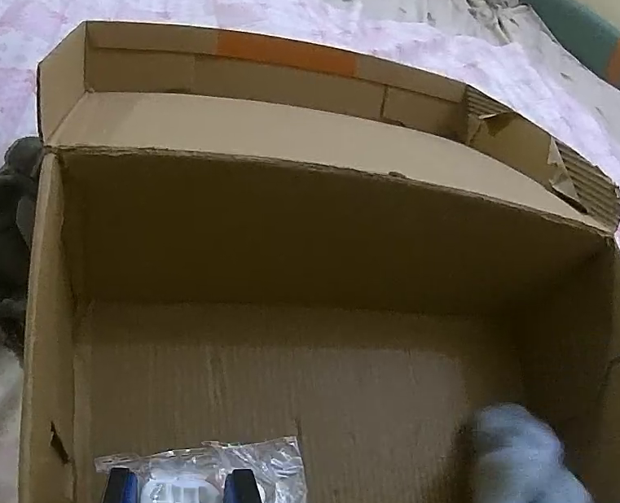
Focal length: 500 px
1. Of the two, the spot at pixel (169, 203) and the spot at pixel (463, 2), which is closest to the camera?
spot at pixel (169, 203)
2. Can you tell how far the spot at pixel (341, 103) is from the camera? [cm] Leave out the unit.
35.9
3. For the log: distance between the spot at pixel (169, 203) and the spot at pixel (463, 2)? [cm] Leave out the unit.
140.0
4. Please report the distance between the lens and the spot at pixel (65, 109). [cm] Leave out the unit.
18.5
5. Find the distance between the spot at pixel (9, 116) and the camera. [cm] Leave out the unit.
33.4
